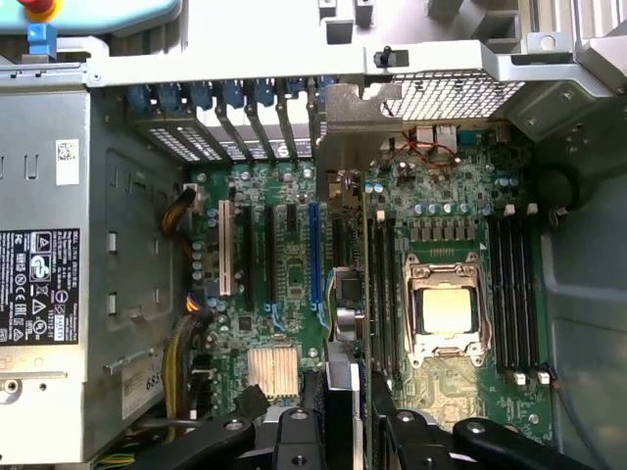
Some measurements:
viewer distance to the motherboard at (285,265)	35.9 cm
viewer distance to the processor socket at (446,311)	34.4 cm
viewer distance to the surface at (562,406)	32.6 cm
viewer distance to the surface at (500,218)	34.4 cm
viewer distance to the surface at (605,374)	27.5 cm
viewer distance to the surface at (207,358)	35.1 cm
